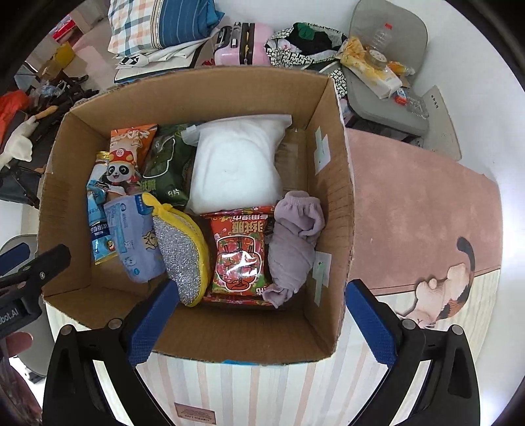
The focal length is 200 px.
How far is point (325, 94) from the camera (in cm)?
16.0
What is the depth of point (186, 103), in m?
0.19
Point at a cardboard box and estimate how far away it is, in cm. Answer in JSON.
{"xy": [203, 327], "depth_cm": 17.2}
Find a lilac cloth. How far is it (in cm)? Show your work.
Position in the image: (299, 219)
Opposite edges: (269, 246), (314, 253)
Apparent size = sqrt((314 - 269)^2 + (253 - 246)^2) = 46 px
True size: about 4.5 cm
Depth = focal length * true size / apparent size = 200 * 4.5 / 46 = 19.6 cm
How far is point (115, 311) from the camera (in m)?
0.17
